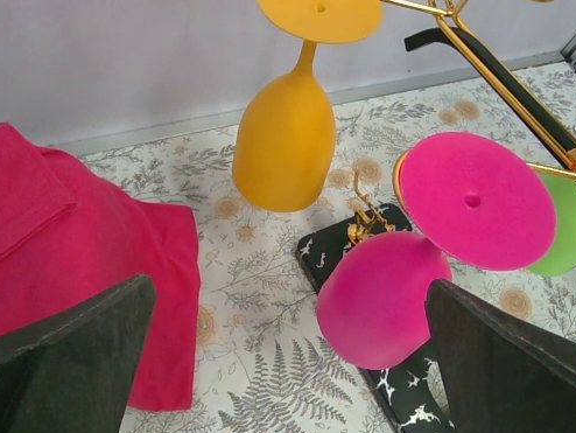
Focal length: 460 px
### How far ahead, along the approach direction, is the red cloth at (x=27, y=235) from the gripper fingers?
13.2 centimetres

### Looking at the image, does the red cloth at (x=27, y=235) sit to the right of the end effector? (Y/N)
N

